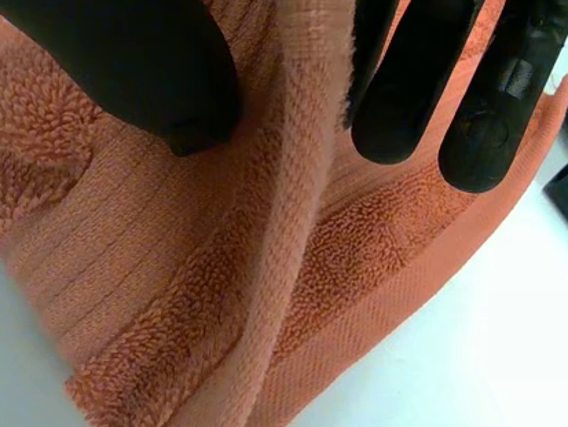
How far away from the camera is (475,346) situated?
20.8cm

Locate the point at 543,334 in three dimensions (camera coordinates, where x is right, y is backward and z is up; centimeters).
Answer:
(11.1, -23.0, -5.1)

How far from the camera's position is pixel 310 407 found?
0.167m

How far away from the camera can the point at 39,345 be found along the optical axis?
0.451 feet

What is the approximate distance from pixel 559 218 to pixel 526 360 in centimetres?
8.5

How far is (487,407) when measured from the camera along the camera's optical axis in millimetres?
200

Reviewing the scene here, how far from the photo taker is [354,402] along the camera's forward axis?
175 millimetres

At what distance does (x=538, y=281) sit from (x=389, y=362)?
0.321ft

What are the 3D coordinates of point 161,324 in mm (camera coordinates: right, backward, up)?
(-27, -124, -25)

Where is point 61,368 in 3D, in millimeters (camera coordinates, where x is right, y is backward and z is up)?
(-55, -138, -38)

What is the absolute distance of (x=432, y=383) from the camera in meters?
0.192

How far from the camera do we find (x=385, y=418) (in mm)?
177

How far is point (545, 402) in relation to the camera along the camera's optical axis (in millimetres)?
215

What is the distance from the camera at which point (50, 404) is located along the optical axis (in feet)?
0.442
